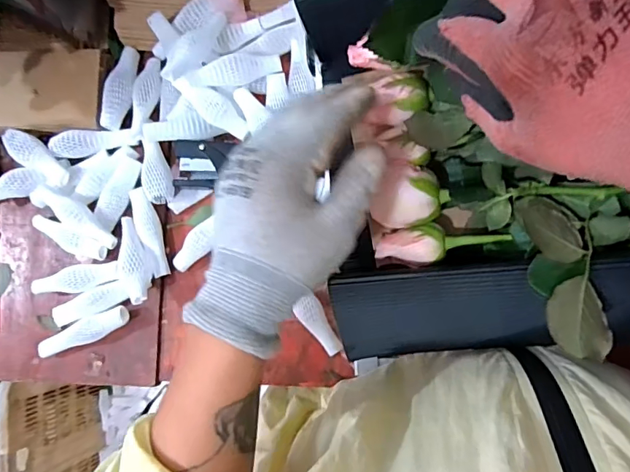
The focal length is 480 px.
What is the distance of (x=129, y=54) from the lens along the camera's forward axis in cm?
52.9

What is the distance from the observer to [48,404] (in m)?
1.159

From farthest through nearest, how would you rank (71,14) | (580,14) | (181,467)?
(71,14) → (181,467) → (580,14)

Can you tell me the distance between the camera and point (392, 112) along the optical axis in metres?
0.308

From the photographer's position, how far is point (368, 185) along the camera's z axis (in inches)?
9.99

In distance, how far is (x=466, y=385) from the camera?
280mm

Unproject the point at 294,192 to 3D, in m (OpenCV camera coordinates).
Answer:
(-0.010, -0.021, 0.238)

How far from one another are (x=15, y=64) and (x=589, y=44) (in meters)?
0.571

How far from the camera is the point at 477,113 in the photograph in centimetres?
23.7

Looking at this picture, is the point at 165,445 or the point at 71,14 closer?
the point at 165,445

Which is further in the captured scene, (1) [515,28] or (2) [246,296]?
(2) [246,296]

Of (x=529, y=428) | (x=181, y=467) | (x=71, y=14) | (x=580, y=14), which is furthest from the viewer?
(x=71, y=14)

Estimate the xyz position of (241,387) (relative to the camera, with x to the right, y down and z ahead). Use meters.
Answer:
(-0.037, 0.079, 0.251)

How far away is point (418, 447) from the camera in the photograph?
246mm

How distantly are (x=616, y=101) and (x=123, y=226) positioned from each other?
1.462 feet

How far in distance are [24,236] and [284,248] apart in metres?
0.427

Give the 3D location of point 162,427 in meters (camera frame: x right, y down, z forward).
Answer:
(-0.082, 0.105, 0.265)

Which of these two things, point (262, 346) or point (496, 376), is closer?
point (262, 346)

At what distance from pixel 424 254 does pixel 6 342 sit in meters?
0.466

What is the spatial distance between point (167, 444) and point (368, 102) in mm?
215

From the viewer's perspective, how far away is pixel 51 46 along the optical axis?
0.525m

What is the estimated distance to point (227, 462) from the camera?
26.0 centimetres

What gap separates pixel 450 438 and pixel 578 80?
0.179 metres
